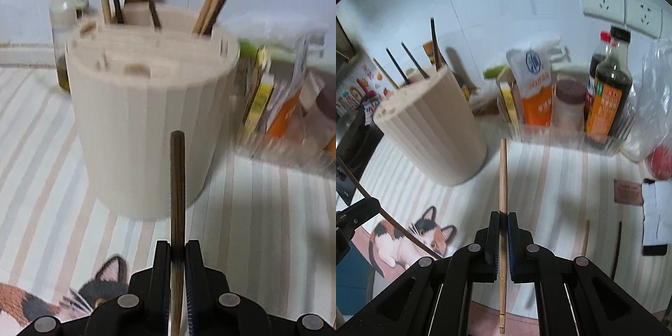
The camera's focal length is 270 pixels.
Taking the dark wooden chopstick near (176, 187) as the reference, how far behind it is the cream utensil holder near (151, 130) in depth?
[A] 6.9 centimeters
[B] 3.1 centimeters
[A]
Work out how far the point at (145, 78) is from the camera's viewpoint.
[A] 17.1 centimeters
[B] 10.5 centimeters
[A]
Can you tell me whether the point at (84, 32) or the point at (284, 14) is closer to the camera?
[A] the point at (284, 14)
[B] the point at (84, 32)
[B]
Tell me the distance from the camera to the point at (23, 22).
[A] 62.1 centimeters
[B] 42.0 centimeters
[B]
So how far is the cream utensil holder near (151, 130) from the point at (284, 14)?
[A] 148.4 centimeters
[B] 31.4 centimeters
[C] 68.2 centimeters
[D] 14.4 centimeters
[B]
If I'm looking through this camera, how far away is the point at (93, 110)?
[A] 69.7 centimeters
[B] 19.8 centimeters
[C] 131.0 centimeters
[D] 37.1 centimeters
[B]
